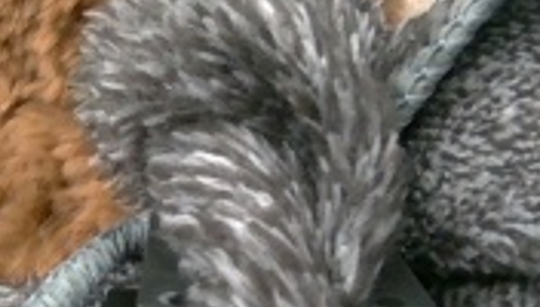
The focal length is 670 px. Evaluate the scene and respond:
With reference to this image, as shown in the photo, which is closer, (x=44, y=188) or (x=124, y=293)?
(x=124, y=293)

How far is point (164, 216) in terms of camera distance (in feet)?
0.29

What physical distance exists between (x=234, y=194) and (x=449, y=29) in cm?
4.8

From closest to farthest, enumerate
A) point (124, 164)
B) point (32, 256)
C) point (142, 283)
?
point (142, 283), point (124, 164), point (32, 256)

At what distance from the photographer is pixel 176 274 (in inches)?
3.31

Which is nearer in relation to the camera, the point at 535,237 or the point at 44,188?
the point at 535,237

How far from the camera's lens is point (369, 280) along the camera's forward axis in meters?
0.08

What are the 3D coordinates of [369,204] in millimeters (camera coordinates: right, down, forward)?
(12, 7, 87)

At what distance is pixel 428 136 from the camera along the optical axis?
0.375 ft

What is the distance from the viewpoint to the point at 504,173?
0.346ft

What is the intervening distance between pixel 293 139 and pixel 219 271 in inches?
0.91

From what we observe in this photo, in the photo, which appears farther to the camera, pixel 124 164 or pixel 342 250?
pixel 124 164

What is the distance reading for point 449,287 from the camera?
0.356 feet

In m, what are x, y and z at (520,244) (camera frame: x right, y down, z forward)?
(0.036, 0.013, 0.100)

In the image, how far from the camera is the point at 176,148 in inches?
3.67

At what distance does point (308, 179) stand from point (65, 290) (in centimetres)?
4.4

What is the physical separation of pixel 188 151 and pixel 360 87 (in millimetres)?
24

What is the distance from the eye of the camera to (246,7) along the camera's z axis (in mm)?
95

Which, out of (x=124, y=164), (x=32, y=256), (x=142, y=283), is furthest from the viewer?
(x=32, y=256)

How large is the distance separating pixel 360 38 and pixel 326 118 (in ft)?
0.04

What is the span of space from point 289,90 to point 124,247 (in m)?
0.04

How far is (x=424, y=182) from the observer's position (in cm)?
11.3

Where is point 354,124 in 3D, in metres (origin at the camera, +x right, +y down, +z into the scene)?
(0.011, -0.004, 0.089)
